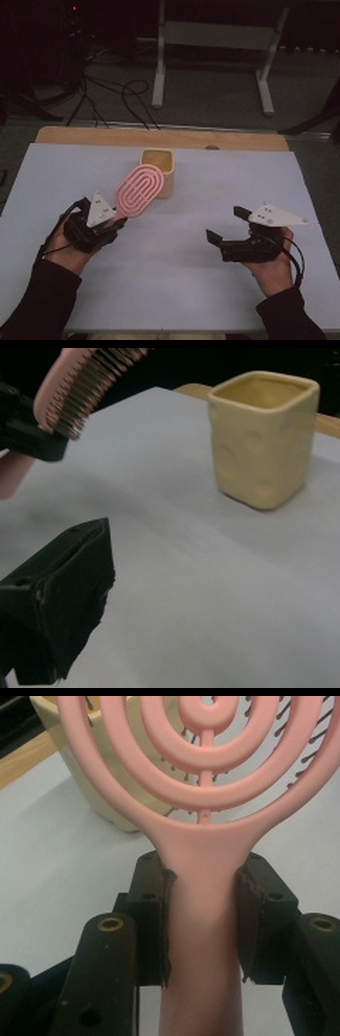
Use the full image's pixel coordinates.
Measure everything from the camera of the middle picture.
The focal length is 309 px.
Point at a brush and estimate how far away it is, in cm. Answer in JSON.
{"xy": [84, 384], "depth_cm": 18.5}
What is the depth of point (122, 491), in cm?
37.0
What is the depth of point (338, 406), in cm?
181.6
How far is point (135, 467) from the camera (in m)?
0.409
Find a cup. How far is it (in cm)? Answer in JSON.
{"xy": [262, 437], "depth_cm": 25.8}
